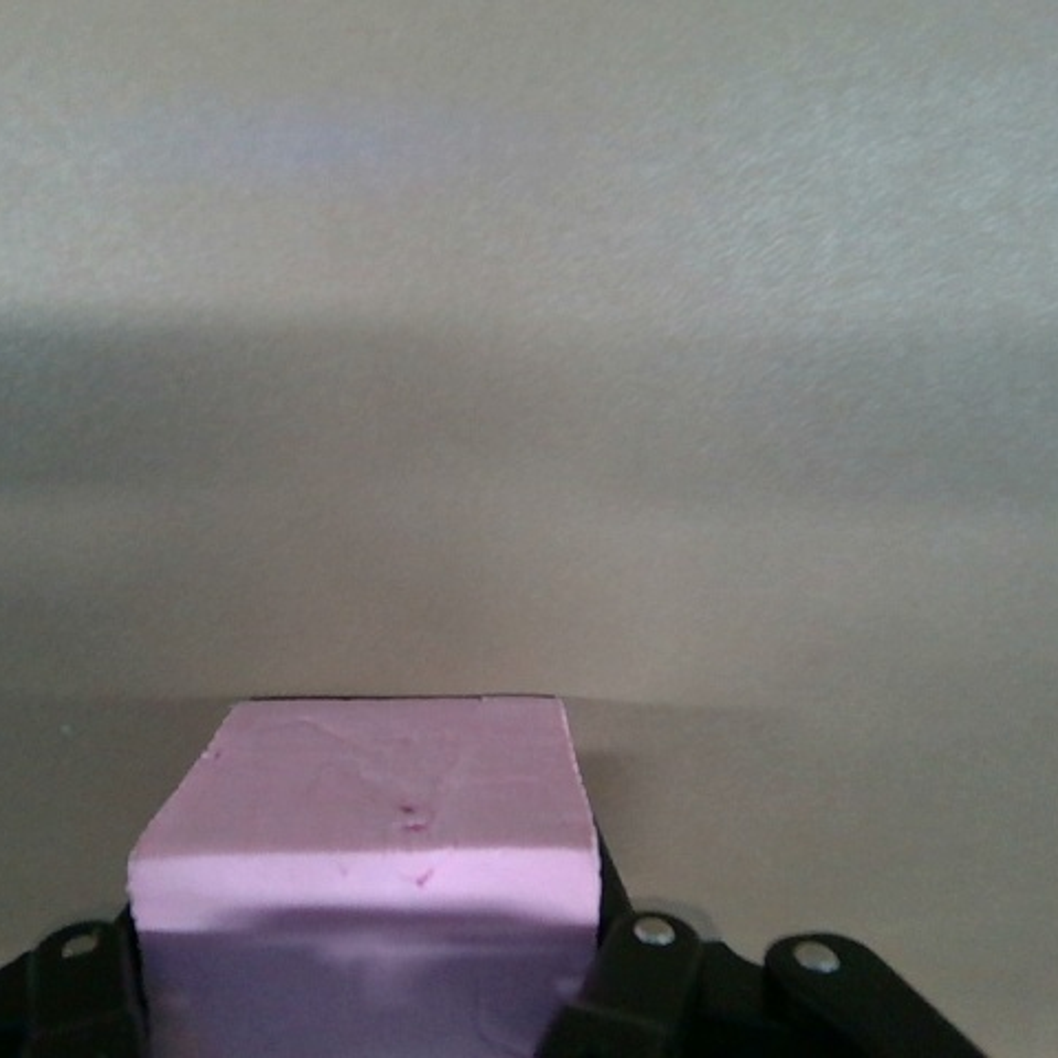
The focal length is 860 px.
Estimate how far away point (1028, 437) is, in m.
0.150
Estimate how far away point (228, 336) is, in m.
0.152
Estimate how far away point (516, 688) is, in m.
0.166
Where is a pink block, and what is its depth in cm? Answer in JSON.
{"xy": [364, 880], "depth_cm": 10.7}
